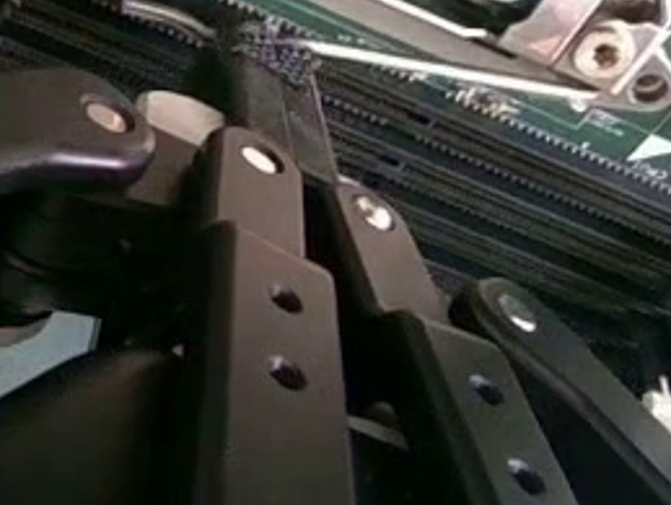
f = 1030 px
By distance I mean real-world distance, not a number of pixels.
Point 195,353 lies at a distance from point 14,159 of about 3 cm.
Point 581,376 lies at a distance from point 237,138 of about 5 cm.
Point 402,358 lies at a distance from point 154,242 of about 3 cm.
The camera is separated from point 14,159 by 10 cm.
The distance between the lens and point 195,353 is 9 cm.
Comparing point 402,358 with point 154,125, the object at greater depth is point 154,125.
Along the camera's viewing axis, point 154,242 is 11 cm out.
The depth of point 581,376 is 12 cm.
